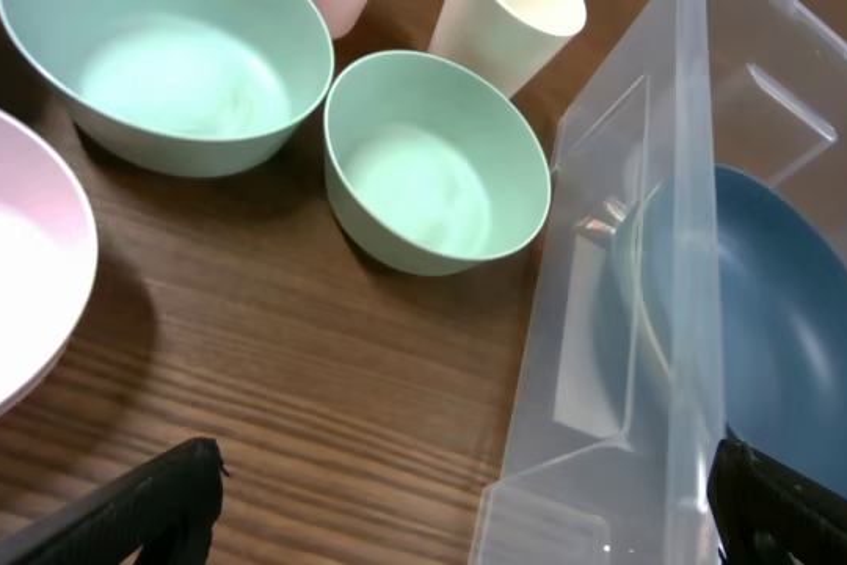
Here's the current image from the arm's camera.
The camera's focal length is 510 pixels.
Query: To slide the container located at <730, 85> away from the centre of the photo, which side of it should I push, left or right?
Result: left
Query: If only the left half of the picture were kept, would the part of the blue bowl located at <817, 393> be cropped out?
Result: yes
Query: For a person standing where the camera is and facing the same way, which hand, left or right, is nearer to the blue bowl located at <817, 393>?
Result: right
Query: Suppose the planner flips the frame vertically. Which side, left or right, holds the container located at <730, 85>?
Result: right
